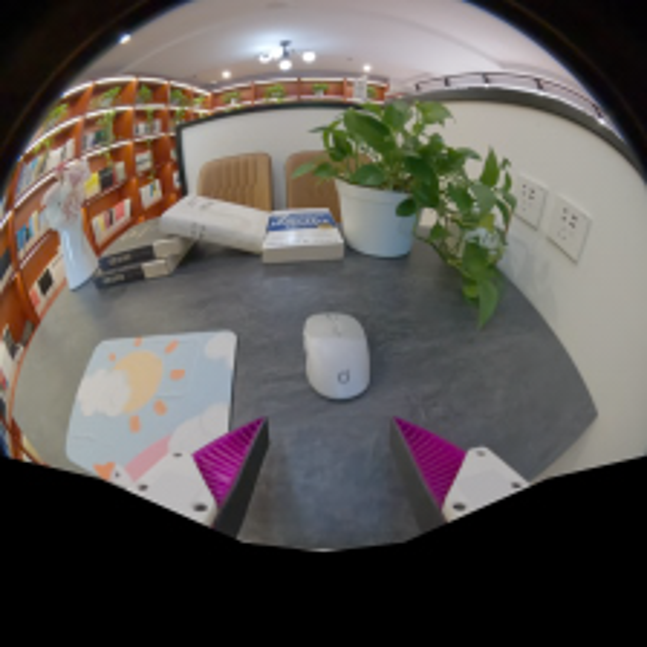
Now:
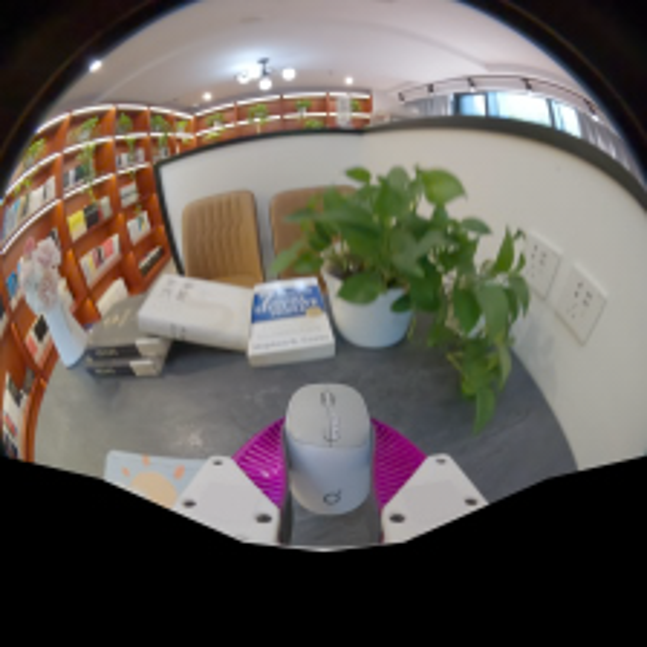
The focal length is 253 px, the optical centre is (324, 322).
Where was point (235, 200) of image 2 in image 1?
[252, 161]
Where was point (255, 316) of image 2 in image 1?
[270, 228]
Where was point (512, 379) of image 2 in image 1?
[513, 300]
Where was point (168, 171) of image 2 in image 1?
[189, 134]
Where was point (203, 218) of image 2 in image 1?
[220, 176]
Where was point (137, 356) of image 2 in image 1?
[151, 258]
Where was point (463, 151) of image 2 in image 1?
[464, 118]
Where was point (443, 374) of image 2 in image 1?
[445, 282]
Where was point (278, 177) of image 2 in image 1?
[294, 143]
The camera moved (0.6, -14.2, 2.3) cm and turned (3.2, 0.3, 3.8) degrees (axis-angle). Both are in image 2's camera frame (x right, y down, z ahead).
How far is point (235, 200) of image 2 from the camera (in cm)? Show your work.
Match in image 1: (252, 161)
Lens distortion: too large to triangulate
Depth ≈ 107.6 cm
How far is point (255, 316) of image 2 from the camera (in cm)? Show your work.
Match in image 1: (270, 228)
Lens distortion: too large to triangulate
Depth ≈ 45.7 cm
